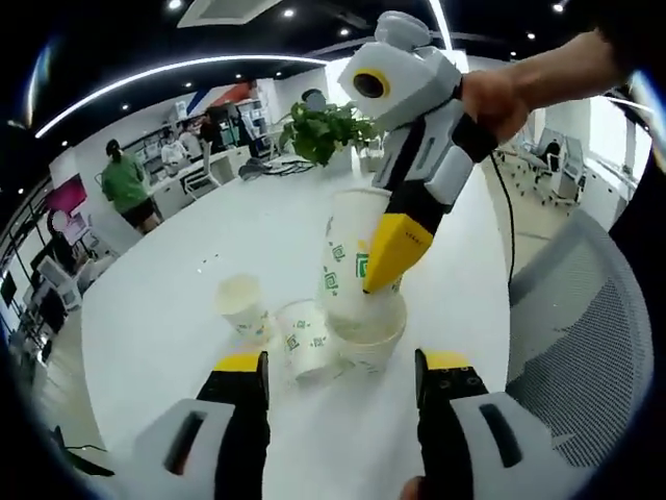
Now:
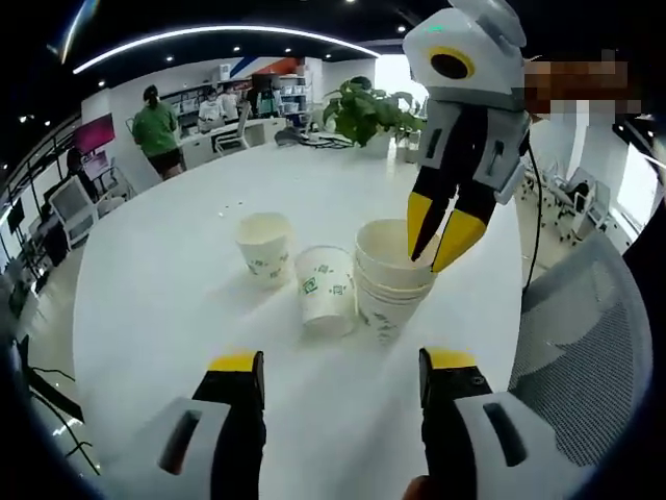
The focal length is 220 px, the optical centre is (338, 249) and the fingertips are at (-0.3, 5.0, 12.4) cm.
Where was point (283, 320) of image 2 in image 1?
[278, 372]
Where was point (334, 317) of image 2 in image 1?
[321, 367]
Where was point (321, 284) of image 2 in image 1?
[302, 339]
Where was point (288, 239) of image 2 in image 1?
[263, 301]
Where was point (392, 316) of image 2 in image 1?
[374, 360]
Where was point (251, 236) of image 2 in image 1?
[229, 304]
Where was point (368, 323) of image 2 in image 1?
[354, 365]
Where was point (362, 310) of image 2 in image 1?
[346, 355]
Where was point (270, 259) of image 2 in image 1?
[251, 321]
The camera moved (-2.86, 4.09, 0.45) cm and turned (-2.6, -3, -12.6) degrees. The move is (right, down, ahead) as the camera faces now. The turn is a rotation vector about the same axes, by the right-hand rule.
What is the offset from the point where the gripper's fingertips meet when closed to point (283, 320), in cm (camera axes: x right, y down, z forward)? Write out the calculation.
In image 1: (278, 372)
Lens distortion: too large to triangulate
Depth by eye ≈ 24.8 cm
Right of the camera ≈ -6.6 cm
Down from the camera ≈ 8.4 cm
From the fingertips = (right, down, depth) - fingertips = (-6.6, 8.4, 24.8) - (-0.3, 5.0, 12.4) = (-6.3, 3.4, 12.4) cm
Between the fingers? no
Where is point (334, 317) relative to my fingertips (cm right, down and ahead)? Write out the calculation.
In image 1: (321, 367)
Lens distortion: too large to triangulate
Depth by eye ≈ 20.0 cm
Right of the camera = (x - centre x) × depth / focal length = (334 - 338) × 20.0 / 220 = -0.4 cm
Down from the camera = (y - centre y) × depth / focal length = (317 - 249) × 20.0 / 220 = 6.2 cm
From the fingertips = (right, down, depth) - fingertips = (-0.4, 6.2, 20.0) - (-0.3, 5.0, 12.4) = (-0.1, 1.2, 7.6) cm
Between the fingers? no
